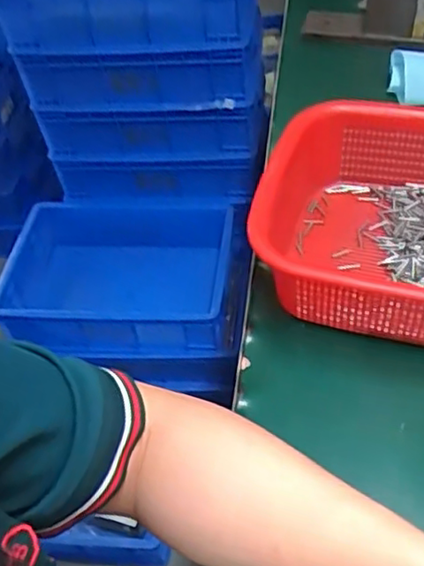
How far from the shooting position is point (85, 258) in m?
1.379

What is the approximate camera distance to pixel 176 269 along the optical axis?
135.6 cm

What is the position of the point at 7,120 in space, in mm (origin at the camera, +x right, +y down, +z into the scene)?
(-467, -368, 1541)

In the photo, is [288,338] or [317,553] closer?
[317,553]

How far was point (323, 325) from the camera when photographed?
0.455 m

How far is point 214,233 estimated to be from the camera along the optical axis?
1.295m

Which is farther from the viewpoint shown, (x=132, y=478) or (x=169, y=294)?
(x=169, y=294)

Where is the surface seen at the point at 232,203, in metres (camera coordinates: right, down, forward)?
(0.043, -0.154, 1.269)

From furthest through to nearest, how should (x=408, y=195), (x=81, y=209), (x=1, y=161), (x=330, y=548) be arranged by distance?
1. (x=1, y=161)
2. (x=81, y=209)
3. (x=408, y=195)
4. (x=330, y=548)

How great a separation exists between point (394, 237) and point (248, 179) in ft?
2.514

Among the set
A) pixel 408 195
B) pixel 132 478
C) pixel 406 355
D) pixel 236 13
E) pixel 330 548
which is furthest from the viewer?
pixel 236 13

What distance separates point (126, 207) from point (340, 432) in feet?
3.224

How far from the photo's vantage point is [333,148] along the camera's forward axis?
552 millimetres

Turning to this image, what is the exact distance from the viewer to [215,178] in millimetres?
1250

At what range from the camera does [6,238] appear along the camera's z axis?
1.612 m

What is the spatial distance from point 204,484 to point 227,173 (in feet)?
3.200

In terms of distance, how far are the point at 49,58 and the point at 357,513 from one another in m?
1.007

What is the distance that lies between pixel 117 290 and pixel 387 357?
1011 millimetres

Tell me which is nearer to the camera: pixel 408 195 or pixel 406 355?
pixel 406 355

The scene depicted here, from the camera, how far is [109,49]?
109.5 cm

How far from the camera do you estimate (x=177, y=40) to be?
1063 millimetres

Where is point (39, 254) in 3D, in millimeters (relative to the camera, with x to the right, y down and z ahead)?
(-360, -57, 1371)

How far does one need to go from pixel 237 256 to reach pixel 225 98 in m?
0.312
